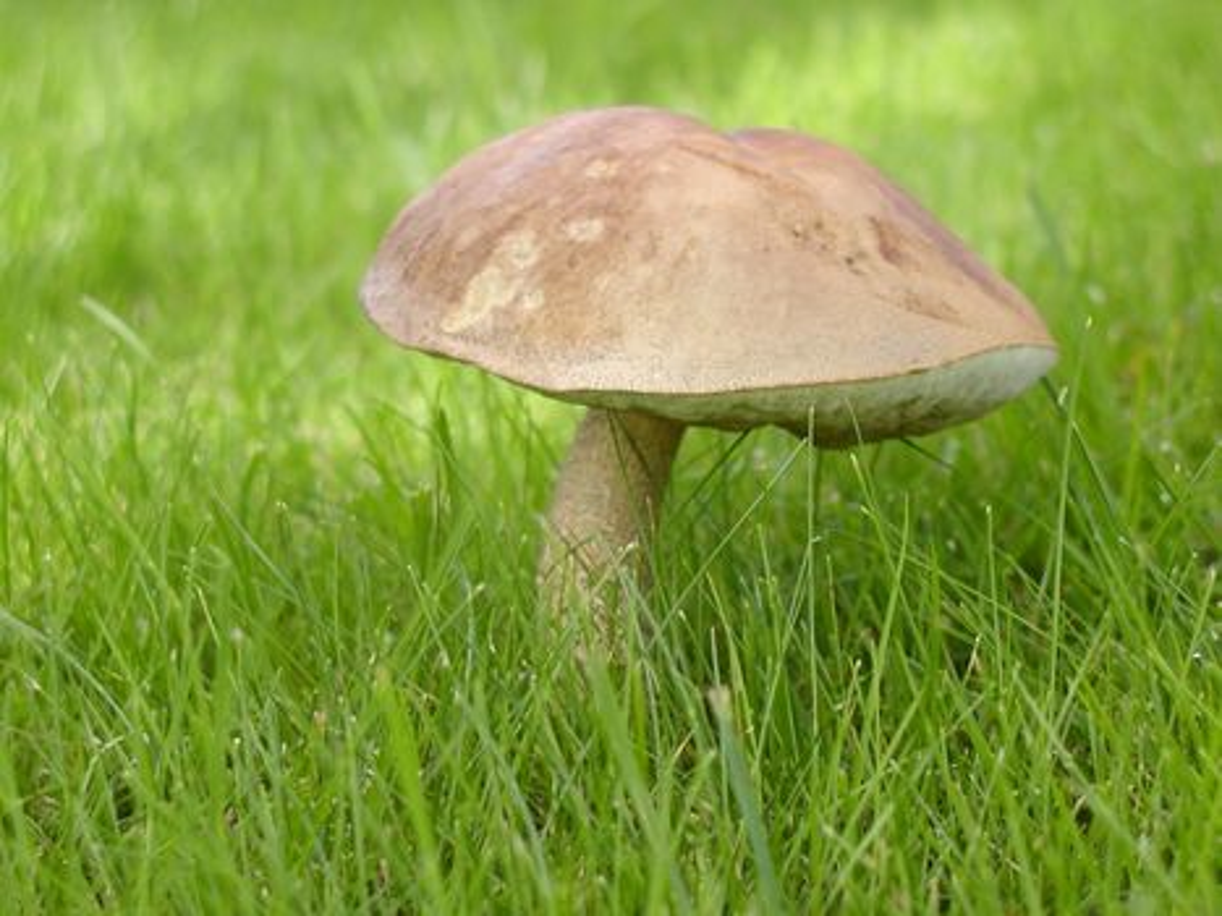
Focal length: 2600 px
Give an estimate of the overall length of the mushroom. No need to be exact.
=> 10 centimeters
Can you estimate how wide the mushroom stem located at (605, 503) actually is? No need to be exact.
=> 2 centimeters
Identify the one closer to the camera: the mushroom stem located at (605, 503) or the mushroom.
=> The mushroom
